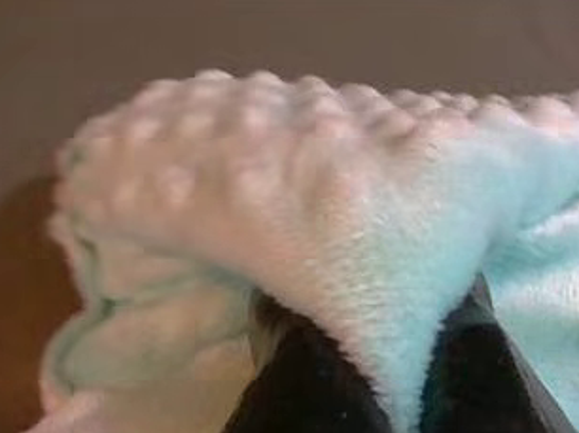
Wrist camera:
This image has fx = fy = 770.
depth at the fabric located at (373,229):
76 mm
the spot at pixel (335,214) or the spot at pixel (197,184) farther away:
The spot at pixel (197,184)
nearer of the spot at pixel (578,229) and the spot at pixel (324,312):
The spot at pixel (324,312)
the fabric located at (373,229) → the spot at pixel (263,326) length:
18 mm
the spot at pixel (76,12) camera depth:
439 mm
